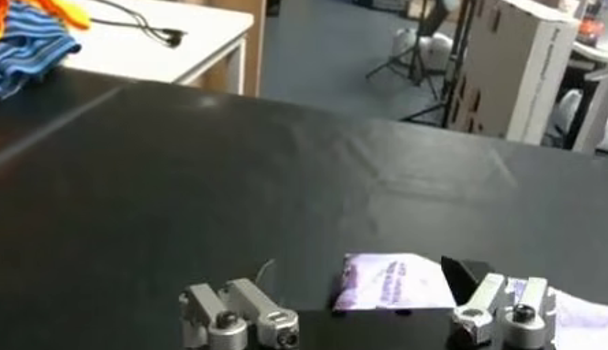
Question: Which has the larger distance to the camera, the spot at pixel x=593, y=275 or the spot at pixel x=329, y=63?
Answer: It would be the spot at pixel x=329, y=63.

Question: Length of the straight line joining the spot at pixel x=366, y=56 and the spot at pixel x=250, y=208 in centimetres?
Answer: My estimate is 367.5 centimeters.

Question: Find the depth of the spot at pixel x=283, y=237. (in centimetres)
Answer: I'd say 39.4 centimeters.

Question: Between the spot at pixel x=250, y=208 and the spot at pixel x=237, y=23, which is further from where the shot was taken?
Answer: The spot at pixel x=237, y=23 sits farther back.

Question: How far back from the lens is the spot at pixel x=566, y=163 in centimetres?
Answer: Roughly 57.5 centimeters.

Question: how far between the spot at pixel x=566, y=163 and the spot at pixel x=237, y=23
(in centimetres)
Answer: It comes to 81.3 centimeters.

